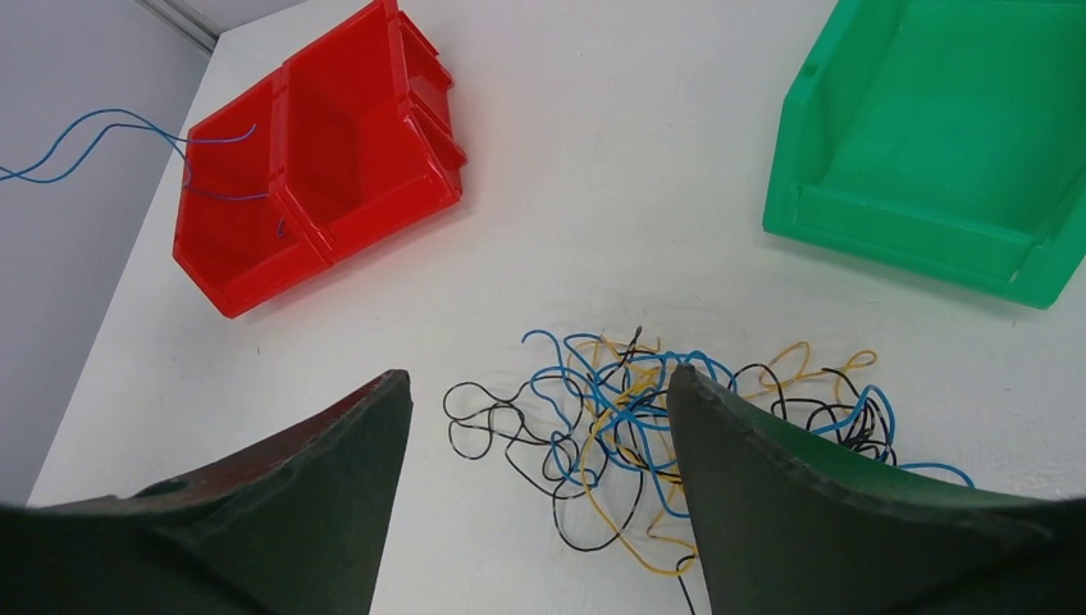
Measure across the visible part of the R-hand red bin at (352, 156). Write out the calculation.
Physical size ~ 25.9 cm
Edges: (177, 225), (452, 83)
Apparent size = sqrt((452 - 177)**2 + (225 - 83)**2) = 309 px
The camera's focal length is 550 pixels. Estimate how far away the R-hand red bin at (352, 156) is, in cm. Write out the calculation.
Distance = focal length * physical size / apparent size = 550 * 25.9 / 309 = 46.1 cm
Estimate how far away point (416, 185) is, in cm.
39.0
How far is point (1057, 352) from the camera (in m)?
0.236
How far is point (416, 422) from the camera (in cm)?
37.7
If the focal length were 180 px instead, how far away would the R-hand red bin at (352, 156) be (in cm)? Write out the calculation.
Distance = focal length * physical size / apparent size = 180 * 25.9 / 309 = 15.1 cm
